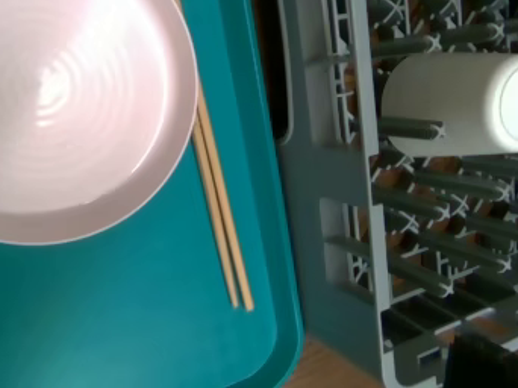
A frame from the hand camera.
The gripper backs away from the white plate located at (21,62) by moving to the right.
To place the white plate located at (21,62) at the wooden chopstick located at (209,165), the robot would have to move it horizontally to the right in the image.
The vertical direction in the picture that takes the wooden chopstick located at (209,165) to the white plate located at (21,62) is up.
